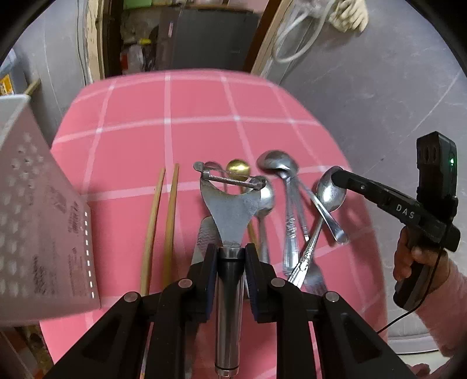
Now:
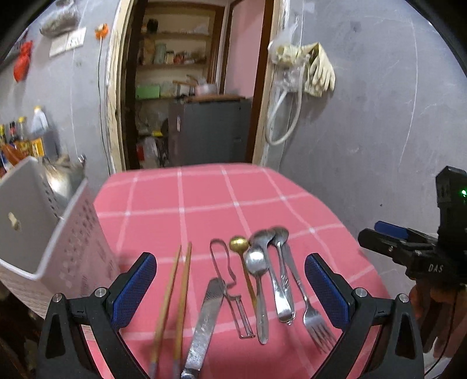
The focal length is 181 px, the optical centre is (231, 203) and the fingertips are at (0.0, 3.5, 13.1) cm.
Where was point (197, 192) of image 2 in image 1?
[189, 100]
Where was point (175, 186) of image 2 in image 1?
[161, 92]
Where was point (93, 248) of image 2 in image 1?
[43, 200]
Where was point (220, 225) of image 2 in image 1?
[216, 142]
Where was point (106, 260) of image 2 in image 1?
[66, 207]
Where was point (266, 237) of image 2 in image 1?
[272, 166]
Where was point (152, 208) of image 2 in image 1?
[130, 119]
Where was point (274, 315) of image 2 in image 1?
[278, 267]
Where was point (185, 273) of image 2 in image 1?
[170, 209]
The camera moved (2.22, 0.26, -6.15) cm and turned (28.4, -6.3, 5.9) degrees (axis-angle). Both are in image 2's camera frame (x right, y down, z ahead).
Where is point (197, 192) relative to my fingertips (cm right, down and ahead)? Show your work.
In image 1: (189, 100)
Lens distortion: too large to triangulate
Depth by eye ≈ 35.5 cm
Right of the camera = (x - centre x) * depth / focal length = (197 - 231) * 35.5 / 181 = -6.7 cm
Down from the camera = (y - centre y) * depth / focal length = (192 - 203) * 35.5 / 181 = -2.2 cm
From the fingertips = (right, down, depth) - fingertips = (-6.7, -2.2, 35.5) - (0.0, 3.5, 13.1) = (-6.7, -5.7, 22.4) cm
Is that point where the fingertips would close? no
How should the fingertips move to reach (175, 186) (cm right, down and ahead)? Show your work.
In image 1: (161, 92)
Lens distortion: too large to triangulate
Depth by eye ≈ 36.1 cm
Right of the camera ≈ -11.5 cm
Down from the camera ≈ -3.5 cm
From the fingertips = (right, down, depth) - fingertips = (-11.5, -3.5, 36.1) - (0.0, 3.5, 13.1) = (-11.5, -7.0, 23.0) cm
Is that point where the fingertips would close? no
